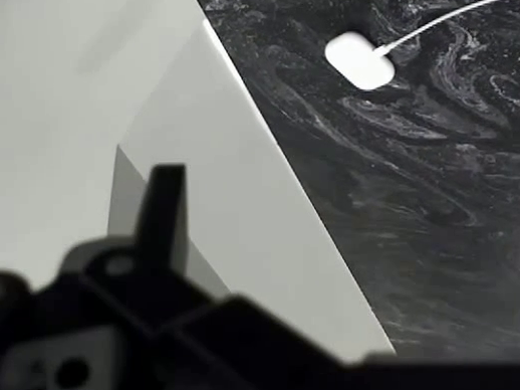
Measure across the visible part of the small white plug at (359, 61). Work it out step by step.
Physical size ≈ 6.7 cm
Endpoints: (328, 41), (390, 82)
Apparent size = sqrt((390 - 328)^2 + (82 - 41)^2) = 74 px
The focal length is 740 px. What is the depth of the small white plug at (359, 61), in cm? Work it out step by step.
Distance from the camera = focal length * physical size / apparent size = 740 * 6.7 / 74 = 67.0 cm
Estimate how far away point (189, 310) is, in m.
0.098
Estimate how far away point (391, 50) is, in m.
0.637
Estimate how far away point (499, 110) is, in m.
0.637
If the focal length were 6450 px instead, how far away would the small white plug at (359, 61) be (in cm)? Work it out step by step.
Distance from the camera = focal length * physical size / apparent size = 6450 * 6.7 / 74 = 584.0 cm
